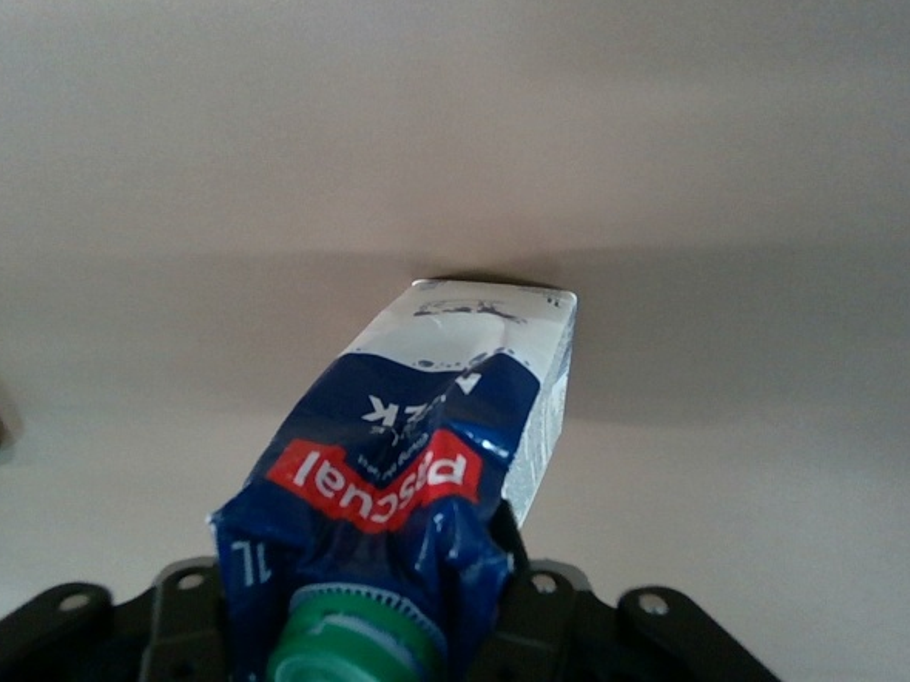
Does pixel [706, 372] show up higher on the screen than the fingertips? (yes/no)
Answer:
yes
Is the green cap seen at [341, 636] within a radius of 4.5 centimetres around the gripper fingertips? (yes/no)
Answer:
no
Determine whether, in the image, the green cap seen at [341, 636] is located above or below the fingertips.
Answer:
below
